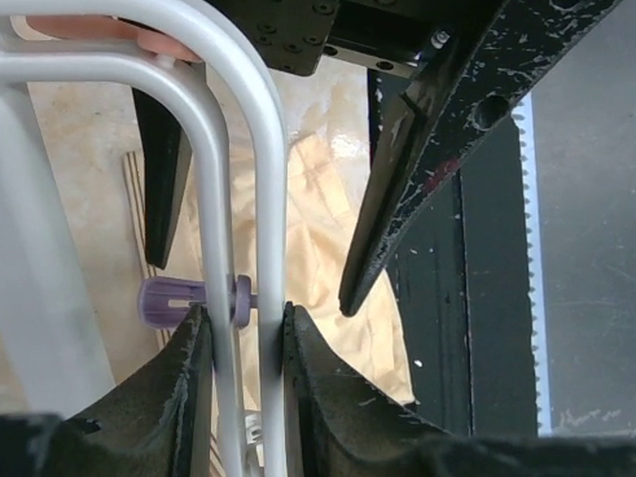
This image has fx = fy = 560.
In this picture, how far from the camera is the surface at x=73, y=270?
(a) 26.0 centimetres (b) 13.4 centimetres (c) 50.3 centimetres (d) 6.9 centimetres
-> (b) 13.4 centimetres
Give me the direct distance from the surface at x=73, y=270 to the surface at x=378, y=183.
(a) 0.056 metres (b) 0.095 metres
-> (b) 0.095 metres
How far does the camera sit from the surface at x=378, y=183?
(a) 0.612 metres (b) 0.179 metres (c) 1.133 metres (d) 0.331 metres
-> (b) 0.179 metres
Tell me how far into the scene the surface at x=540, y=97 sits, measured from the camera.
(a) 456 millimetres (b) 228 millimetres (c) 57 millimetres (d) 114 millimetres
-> (a) 456 millimetres
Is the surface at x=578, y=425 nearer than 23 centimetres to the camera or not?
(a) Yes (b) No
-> (b) No
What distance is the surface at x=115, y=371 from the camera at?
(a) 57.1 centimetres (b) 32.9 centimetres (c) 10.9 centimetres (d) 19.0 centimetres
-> (b) 32.9 centimetres
